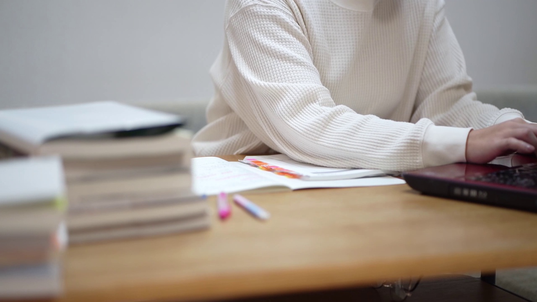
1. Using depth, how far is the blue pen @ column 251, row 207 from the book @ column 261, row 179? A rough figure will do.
17 cm
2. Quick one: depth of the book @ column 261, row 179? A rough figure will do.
111 cm
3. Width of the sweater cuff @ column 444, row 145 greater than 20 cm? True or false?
false
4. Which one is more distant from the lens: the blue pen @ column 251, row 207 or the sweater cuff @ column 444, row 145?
the sweater cuff
